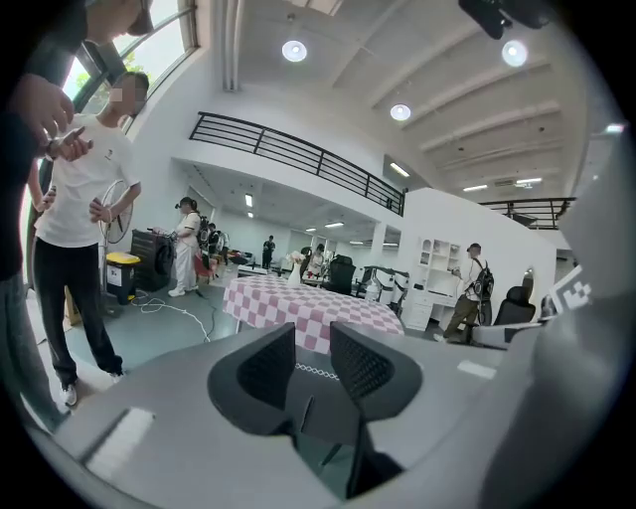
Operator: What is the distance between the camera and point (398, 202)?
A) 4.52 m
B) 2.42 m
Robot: A
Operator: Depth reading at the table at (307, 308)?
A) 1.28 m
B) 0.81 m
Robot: B
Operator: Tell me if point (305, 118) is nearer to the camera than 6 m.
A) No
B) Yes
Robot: B
